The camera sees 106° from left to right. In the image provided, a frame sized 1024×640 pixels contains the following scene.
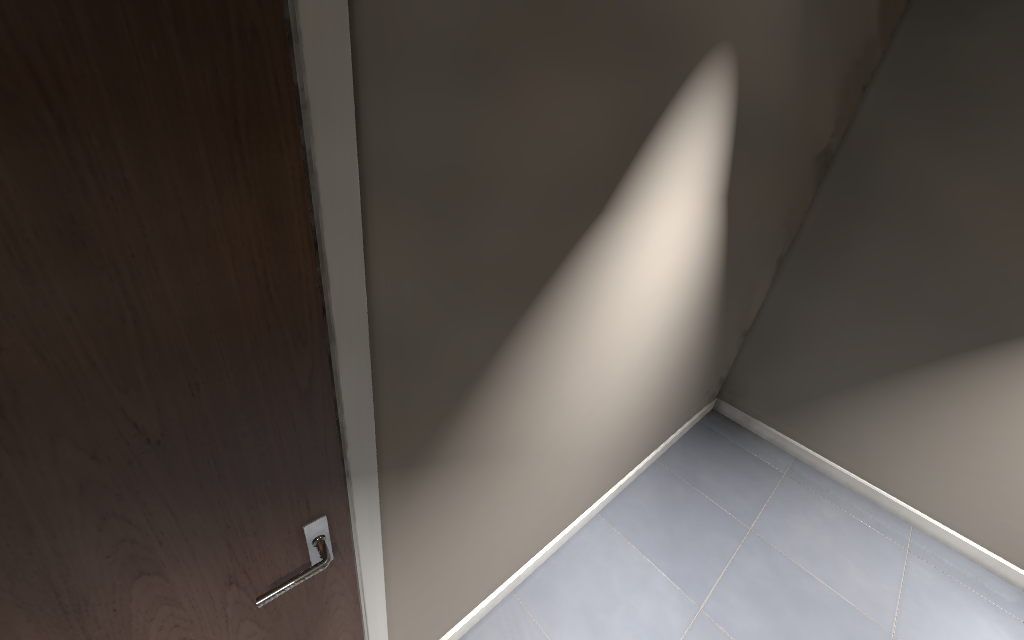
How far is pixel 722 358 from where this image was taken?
2.478 meters

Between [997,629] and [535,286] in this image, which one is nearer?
[535,286]

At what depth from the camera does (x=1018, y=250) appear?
5.655 feet

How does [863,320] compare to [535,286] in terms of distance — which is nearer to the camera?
[535,286]

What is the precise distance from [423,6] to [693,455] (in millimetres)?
2689

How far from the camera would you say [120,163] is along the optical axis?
1.215 ft

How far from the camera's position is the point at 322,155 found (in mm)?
468

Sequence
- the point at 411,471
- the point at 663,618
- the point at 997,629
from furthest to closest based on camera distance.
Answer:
the point at 997,629 > the point at 663,618 > the point at 411,471

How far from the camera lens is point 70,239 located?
37.0 cm

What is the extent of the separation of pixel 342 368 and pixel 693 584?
196.6 cm

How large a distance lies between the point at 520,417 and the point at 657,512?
57.93 inches

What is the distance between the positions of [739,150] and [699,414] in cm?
196.7

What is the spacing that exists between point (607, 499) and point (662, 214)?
1.568m

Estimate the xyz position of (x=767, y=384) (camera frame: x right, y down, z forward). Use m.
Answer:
(1.721, 0.435, 2.626)

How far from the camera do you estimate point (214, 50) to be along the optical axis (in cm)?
37.9

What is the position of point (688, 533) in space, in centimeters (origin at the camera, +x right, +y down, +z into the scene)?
(90.9, 110.0, 200.8)

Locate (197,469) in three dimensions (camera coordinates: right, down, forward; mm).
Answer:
(-443, 210, 549)

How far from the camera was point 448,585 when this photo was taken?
4.126 ft

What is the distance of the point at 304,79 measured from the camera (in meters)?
0.430

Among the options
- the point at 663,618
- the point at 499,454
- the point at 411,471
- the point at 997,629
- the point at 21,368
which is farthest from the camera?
the point at 997,629

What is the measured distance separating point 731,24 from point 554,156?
2.059 ft

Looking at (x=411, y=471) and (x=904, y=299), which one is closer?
(x=411, y=471)

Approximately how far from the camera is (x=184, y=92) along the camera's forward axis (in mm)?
378
